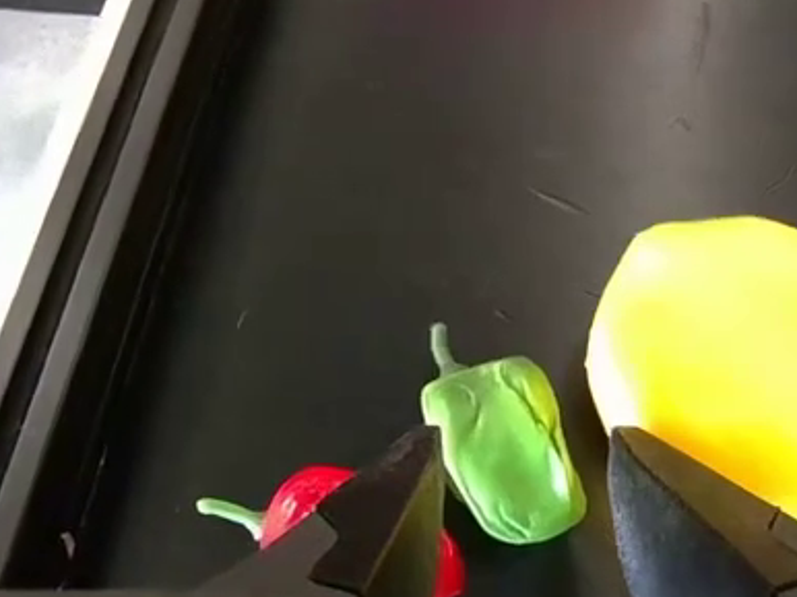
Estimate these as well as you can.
The distance separating the green pepper near (490, 401) from the fingertips is 0.018 metres.
The distance separating the yellow lemon-like fruit near (760, 358) from the fingertips is 0.040 metres.
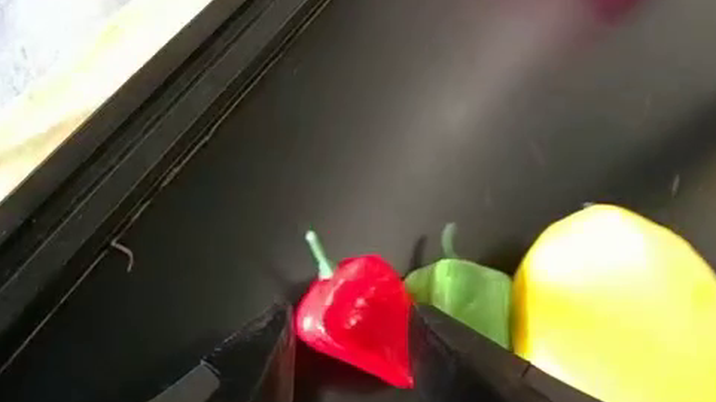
The distance separating the small red pepper near (355, 305) from the fingertips is 0.007 metres.
The distance separating the small green plastic pepper near (466, 289) from the fingertips is 0.035 metres.
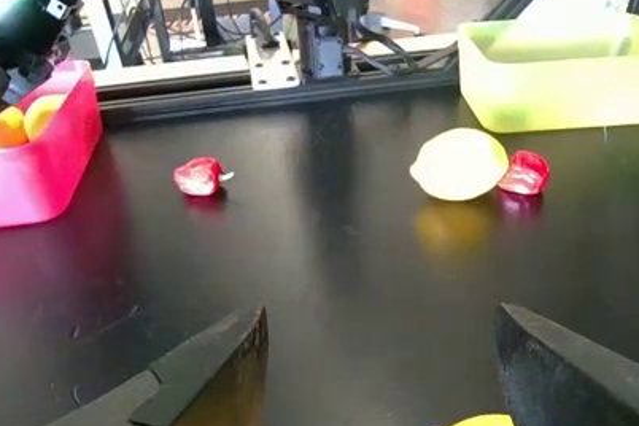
The distance separating the red pepper near (525, 180) from the fingertips is 0.309 metres.
The distance separating the yellow fruit near (461, 164) from the fingertips is 0.280 metres.
